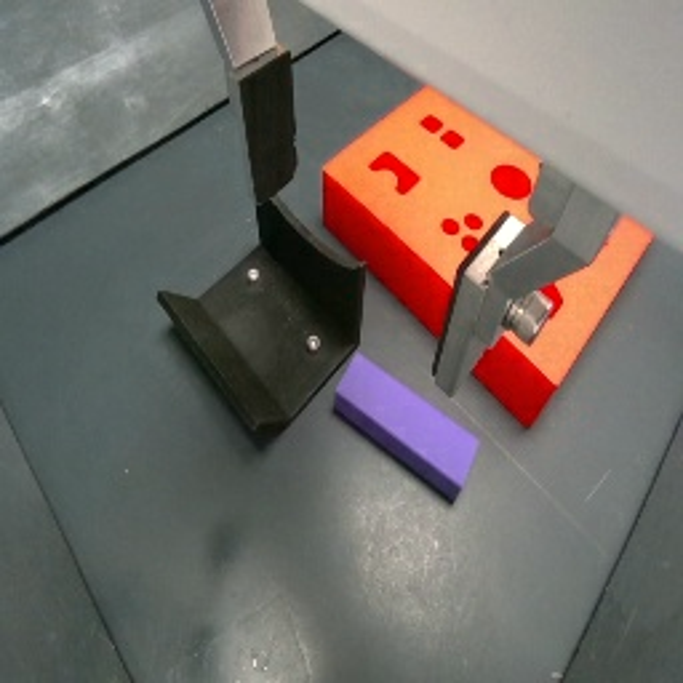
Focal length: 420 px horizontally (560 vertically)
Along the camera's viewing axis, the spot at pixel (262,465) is 0.298 m out.
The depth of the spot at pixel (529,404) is 0.300 m.
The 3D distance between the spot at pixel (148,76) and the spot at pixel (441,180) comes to 0.321 m.
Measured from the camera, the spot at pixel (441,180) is 0.360 m away.
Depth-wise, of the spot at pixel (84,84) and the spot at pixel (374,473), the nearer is the spot at pixel (374,473).
